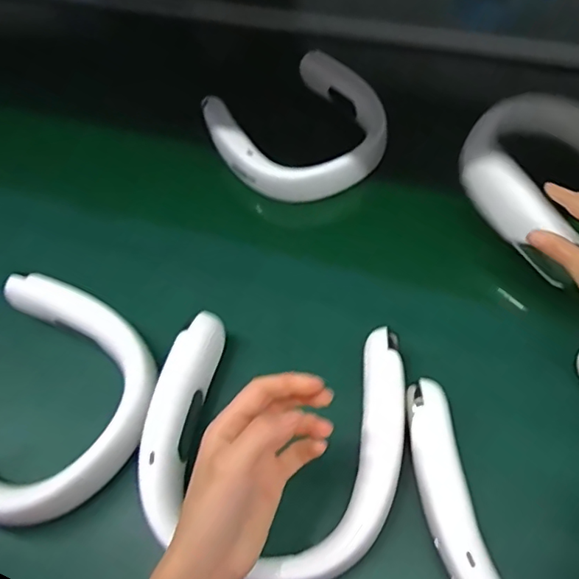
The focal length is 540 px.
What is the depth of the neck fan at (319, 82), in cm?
64.9
